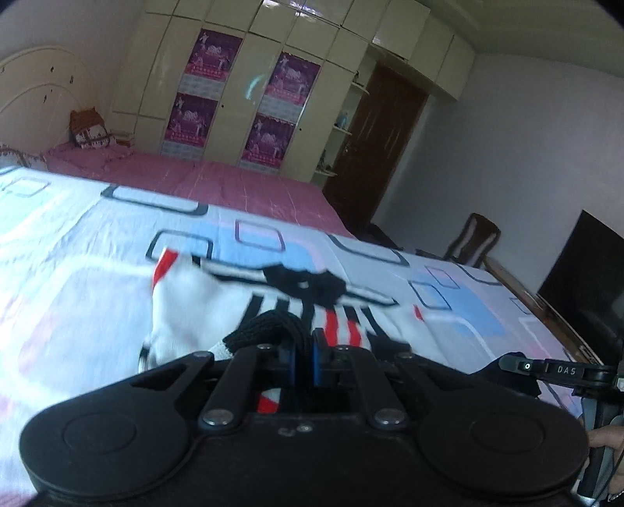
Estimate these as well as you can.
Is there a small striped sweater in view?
Yes.
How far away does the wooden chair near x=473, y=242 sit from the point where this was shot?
2.34 m or so.
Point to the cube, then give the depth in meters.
I don't see the cube anywhere in the frame.
